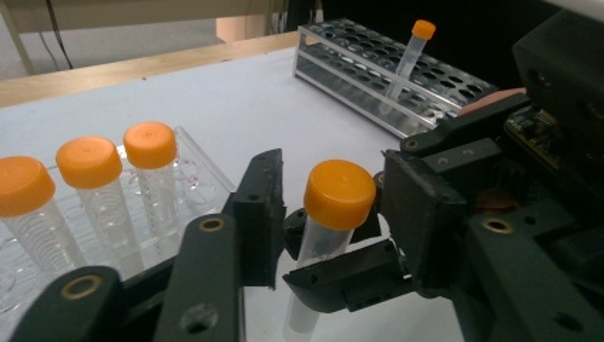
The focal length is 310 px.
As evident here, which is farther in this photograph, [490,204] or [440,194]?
[490,204]

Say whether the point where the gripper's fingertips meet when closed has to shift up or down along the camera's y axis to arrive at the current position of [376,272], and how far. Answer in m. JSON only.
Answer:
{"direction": "down", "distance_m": 0.031}

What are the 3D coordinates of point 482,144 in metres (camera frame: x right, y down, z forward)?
(0.074, -0.011, 0.126)

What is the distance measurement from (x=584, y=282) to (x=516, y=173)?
48 millimetres

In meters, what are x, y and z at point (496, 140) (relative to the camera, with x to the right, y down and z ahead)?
(0.083, -0.013, 0.131)

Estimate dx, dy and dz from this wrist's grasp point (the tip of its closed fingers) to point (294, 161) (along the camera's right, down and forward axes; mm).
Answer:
(-18, -12, 211)

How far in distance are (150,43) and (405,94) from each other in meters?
2.144

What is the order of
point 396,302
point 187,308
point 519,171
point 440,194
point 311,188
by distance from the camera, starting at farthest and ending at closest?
point 396,302, point 519,171, point 311,188, point 440,194, point 187,308

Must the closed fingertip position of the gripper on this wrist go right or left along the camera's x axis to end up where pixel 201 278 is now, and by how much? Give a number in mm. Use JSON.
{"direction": "left", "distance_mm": 28}

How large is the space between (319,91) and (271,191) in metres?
0.379

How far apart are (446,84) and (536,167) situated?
28.1 cm

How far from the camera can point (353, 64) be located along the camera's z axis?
418 mm

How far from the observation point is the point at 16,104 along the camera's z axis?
318 millimetres

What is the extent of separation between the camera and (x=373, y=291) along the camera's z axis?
10.6 cm

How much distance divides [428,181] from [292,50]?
0.502 m

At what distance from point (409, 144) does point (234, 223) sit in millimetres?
96

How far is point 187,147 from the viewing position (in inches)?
8.14

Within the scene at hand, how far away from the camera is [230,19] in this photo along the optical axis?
6.908ft

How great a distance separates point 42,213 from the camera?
0.113 meters

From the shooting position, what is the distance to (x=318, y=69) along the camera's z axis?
17.40 inches

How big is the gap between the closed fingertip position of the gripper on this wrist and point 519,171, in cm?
7.1

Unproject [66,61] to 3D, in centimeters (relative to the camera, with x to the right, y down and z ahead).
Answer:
(-98.3, -45.6, 128.0)

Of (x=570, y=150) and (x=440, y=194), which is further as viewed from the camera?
(x=570, y=150)

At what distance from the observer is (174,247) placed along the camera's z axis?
180 millimetres

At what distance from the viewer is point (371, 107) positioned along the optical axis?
1.301ft

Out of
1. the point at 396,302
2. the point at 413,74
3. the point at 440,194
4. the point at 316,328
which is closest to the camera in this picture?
the point at 440,194
